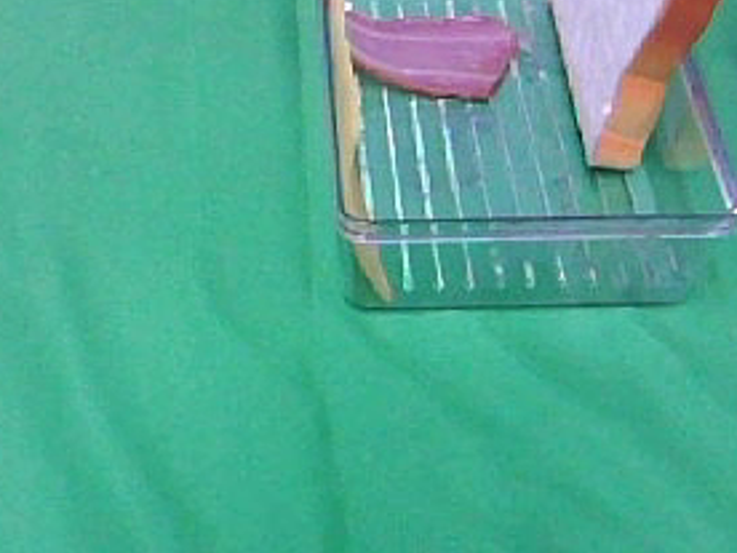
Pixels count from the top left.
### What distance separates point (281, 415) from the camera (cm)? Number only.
42.7

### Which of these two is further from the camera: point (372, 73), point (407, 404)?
point (372, 73)

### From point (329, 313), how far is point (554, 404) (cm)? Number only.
8.2

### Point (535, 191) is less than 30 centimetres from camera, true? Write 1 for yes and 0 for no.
0

